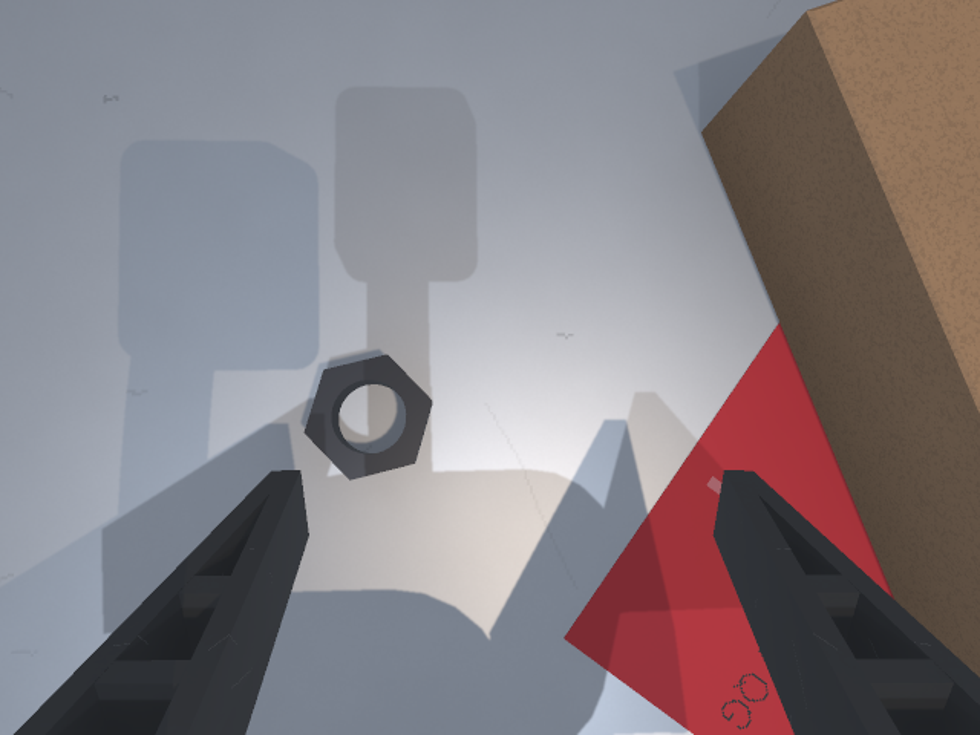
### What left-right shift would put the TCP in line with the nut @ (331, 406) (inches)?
Left by 1.6 inches.

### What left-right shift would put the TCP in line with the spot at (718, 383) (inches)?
Right by 2.1 inches.

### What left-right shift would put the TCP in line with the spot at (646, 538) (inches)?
Right by 1.4 inches.

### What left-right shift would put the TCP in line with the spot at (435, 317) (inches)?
Left by 0.7 inches.

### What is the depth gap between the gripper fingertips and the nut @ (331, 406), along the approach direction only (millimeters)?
38 millimeters.

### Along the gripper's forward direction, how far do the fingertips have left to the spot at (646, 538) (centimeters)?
3.7 centimeters.

